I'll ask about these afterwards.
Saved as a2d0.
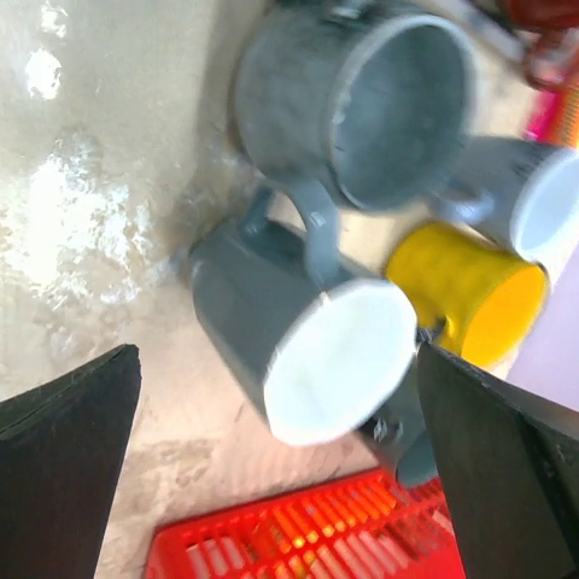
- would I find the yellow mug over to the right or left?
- Right.
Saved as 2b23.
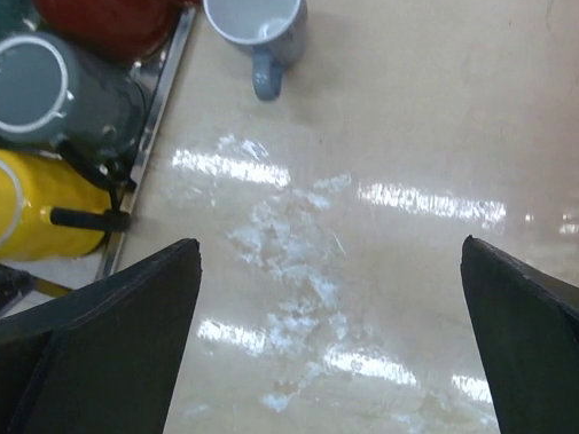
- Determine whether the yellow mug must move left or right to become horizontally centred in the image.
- Right.
